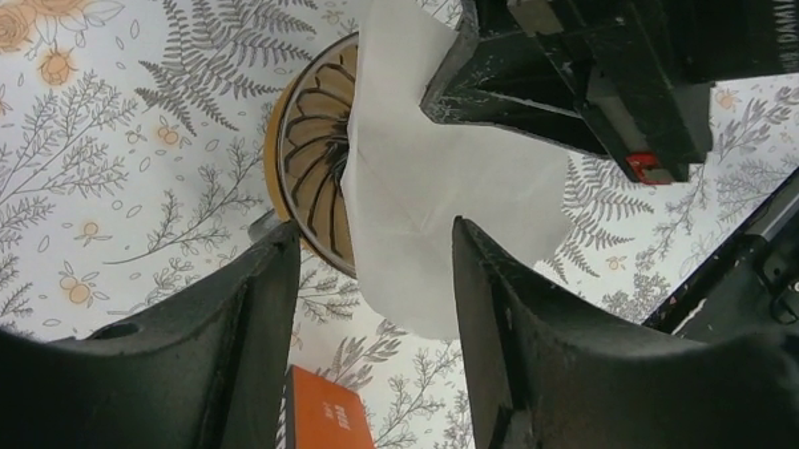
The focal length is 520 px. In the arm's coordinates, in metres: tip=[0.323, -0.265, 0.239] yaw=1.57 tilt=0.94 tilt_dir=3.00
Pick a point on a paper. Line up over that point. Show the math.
Paper: pixel (416, 174)
Where the gripper would land: (343, 223)
Gap right in the image ≈ 0.028 m
Gap up in the image ≈ 0.020 m
Image right, in the arm's axes = (cos(yaw), sin(yaw)) = (cos(1.57), sin(1.57)) = (0.001, 1.000)
Image up, in the arm's axes = (-sin(yaw), cos(yaw)) = (-1.000, 0.001)
Move = gap right * image right + gap up * image up = 0.028 * (0.001, 1.000) + 0.020 * (-1.000, 0.001) = (-0.020, 0.028) m
Goal = tip + move = (0.323, -0.265) + (-0.020, 0.028) = (0.303, -0.237) m
Distance to move = sqrt((-0.020)^2 + 0.028^2) = 0.034 m
Already lined up (within 0.02 m)? 0.034 >= 0.02, so no
